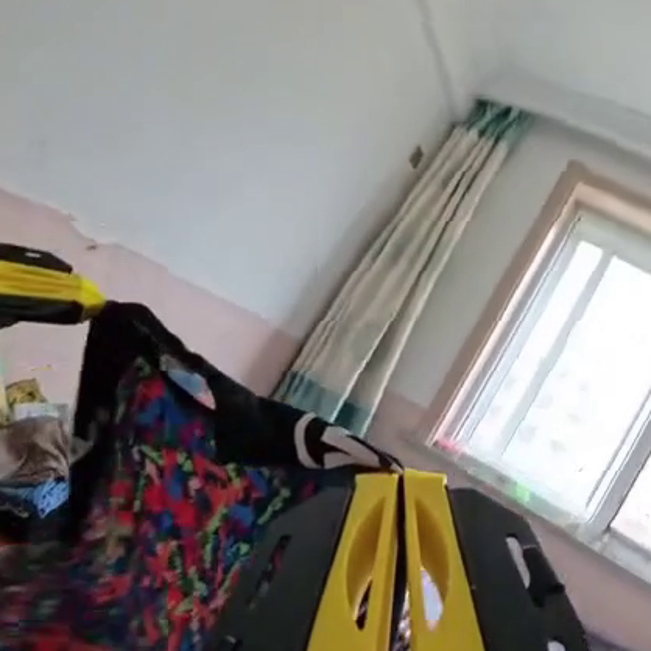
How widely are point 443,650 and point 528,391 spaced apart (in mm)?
3068

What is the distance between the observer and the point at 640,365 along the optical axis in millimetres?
2466

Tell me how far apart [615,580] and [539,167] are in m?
2.855

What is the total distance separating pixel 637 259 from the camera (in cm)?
265.1

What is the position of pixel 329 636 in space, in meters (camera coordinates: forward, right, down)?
(0.062, -0.001, 0.052)

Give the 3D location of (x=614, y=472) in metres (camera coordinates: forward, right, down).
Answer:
(2.324, 1.875, 0.853)

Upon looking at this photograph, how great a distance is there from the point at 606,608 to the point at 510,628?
2.859 metres

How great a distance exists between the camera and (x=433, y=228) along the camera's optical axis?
3.032m

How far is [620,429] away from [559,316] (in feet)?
2.915

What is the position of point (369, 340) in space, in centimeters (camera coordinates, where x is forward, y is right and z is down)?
(279.2, 27.5, 8.8)

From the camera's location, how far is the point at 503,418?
282.0cm

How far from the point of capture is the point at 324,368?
110.37 inches

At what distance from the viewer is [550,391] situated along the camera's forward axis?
2.712 m

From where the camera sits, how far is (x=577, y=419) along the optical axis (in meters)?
2.574

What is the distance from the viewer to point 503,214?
2956 millimetres

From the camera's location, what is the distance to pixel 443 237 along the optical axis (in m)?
3.016

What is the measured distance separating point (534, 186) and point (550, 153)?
1.033 feet
